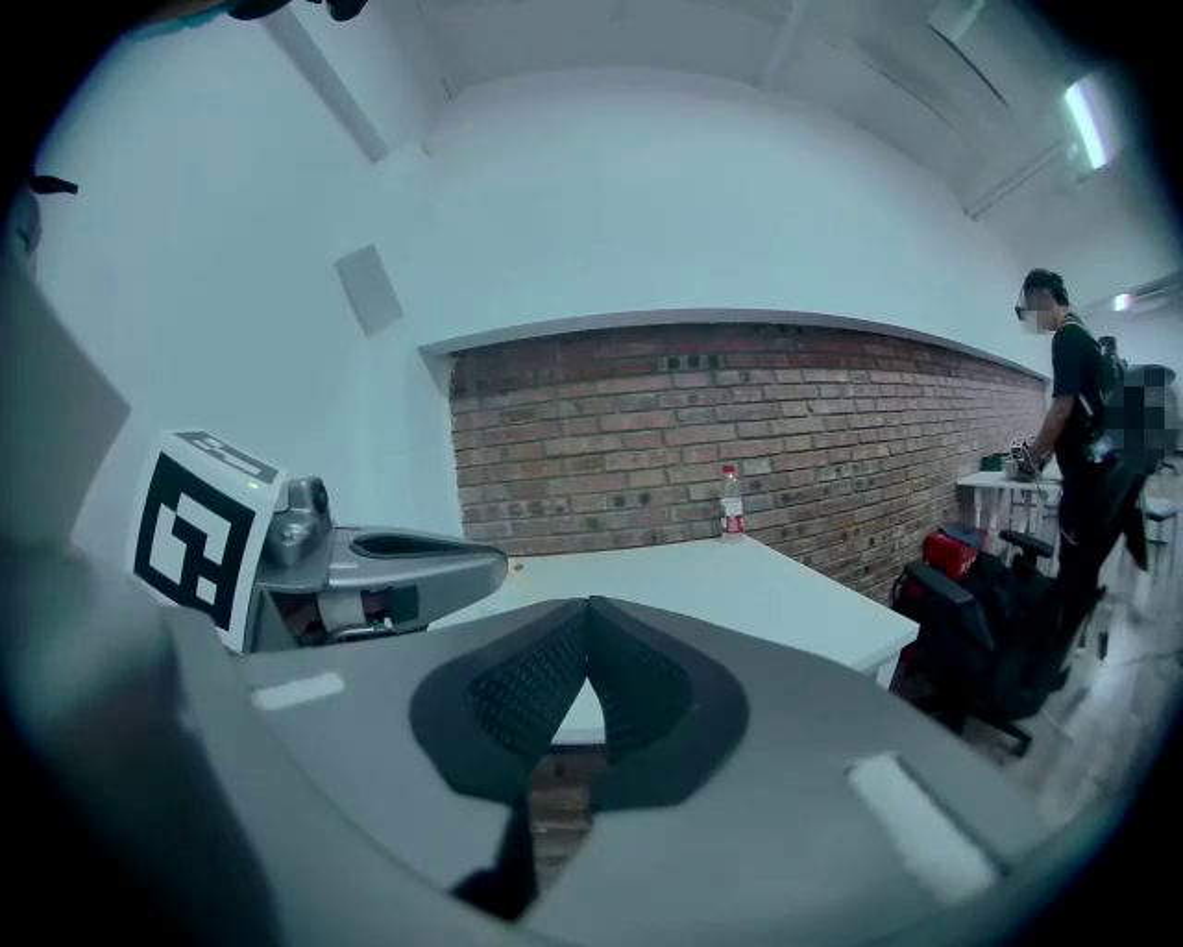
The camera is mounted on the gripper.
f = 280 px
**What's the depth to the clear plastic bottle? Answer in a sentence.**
From the viewpoint of this photo, the clear plastic bottle is 29.1 in away.

